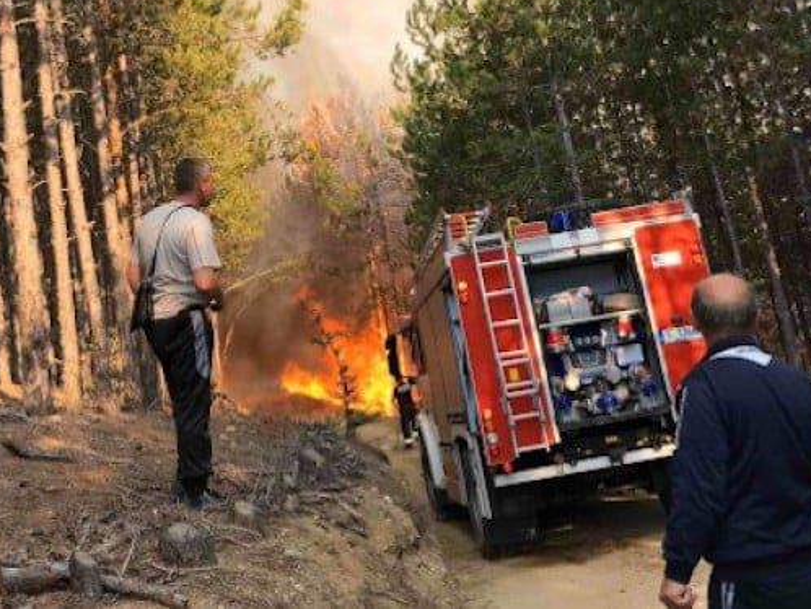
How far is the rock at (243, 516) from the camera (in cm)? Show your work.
Opposite edges: (245, 500), (245, 527)
Actual span ≈ 15.7 cm
Span in pixels = 527 - 500 = 27 px
Focal length ≈ 930 px
Depth = focal length * actual span / span in pixels = 930 * 15.7 / 27 = 540.8 cm
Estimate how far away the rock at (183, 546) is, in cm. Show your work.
Opposite edges: (158, 543), (214, 543)
Actual span ≈ 26.6 cm
Span in pixels = 214 - 158 = 56 px
Depth = focal length * actual span / span in pixels = 930 * 26.6 / 56 = 441.8 cm
